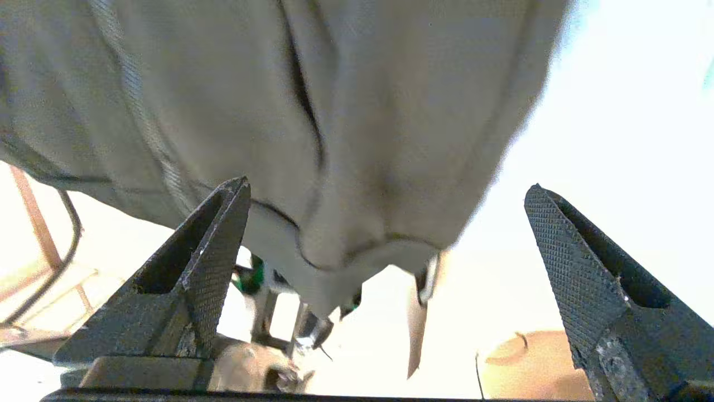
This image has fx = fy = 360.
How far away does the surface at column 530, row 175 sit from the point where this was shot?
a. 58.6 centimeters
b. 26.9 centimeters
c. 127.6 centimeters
b.
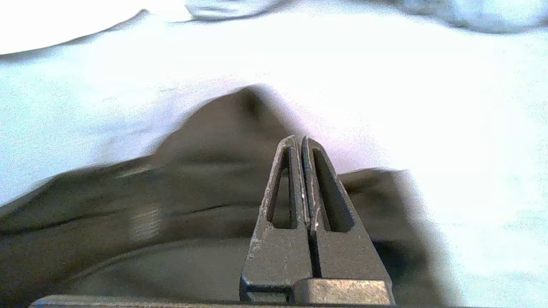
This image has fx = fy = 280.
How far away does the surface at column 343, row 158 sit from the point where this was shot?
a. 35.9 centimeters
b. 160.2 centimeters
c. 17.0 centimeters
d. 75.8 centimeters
a.
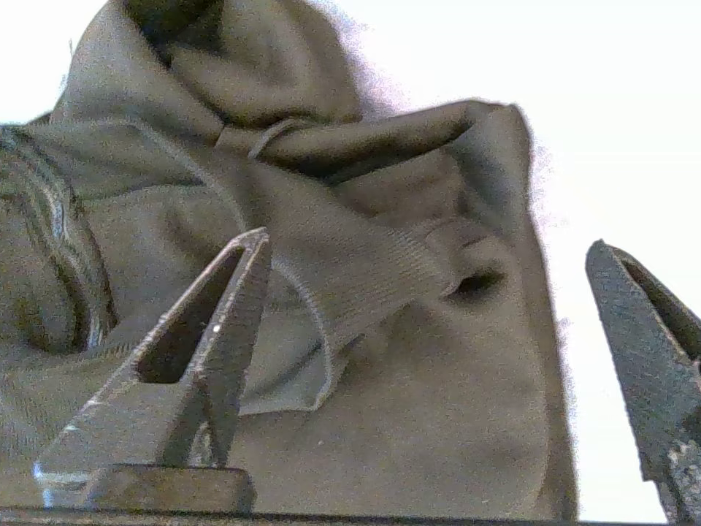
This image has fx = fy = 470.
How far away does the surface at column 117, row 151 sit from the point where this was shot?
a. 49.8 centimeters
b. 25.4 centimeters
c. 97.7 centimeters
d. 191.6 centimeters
b.
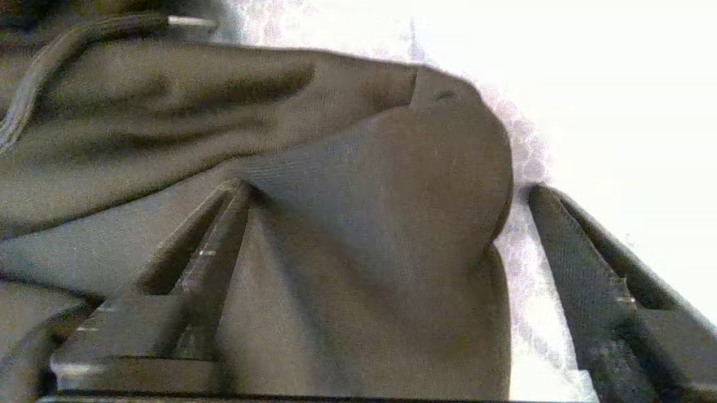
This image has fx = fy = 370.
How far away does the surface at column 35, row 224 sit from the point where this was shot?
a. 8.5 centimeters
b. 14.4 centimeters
b.
